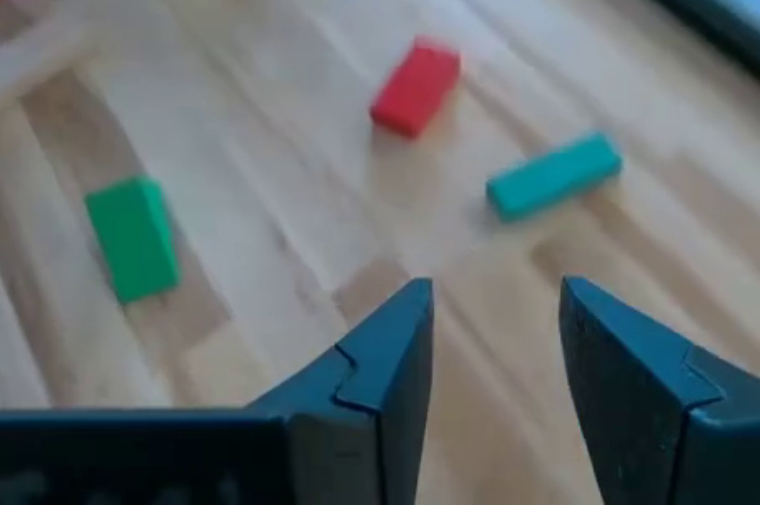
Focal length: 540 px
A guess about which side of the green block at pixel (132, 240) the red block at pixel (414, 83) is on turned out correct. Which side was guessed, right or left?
right
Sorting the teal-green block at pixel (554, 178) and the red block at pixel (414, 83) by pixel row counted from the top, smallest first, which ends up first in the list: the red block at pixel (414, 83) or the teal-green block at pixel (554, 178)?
the red block
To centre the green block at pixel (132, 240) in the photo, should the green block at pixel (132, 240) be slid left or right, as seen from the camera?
right
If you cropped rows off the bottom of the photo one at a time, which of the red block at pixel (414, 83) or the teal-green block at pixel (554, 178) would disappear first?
the teal-green block
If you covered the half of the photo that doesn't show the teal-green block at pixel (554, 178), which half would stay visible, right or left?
right
